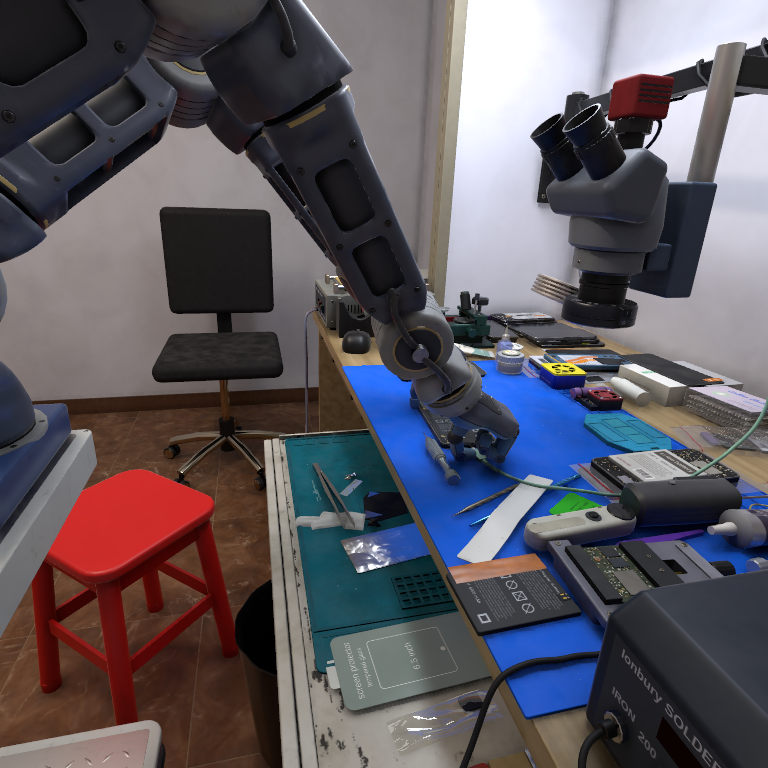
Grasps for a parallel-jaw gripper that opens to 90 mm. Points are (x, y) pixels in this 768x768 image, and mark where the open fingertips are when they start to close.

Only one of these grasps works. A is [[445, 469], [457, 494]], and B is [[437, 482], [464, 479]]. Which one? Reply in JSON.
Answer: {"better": "B", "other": "blocked"}

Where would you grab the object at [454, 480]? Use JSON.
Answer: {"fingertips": [[425, 476], [478, 485]]}

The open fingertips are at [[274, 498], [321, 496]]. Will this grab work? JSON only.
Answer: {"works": false, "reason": "misses"}

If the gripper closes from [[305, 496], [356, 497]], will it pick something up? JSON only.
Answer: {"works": true}

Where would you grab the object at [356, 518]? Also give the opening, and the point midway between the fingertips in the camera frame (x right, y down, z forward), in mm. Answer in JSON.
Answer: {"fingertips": [[315, 495], [347, 496]], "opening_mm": 43, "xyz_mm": [-71, 151, 687]}

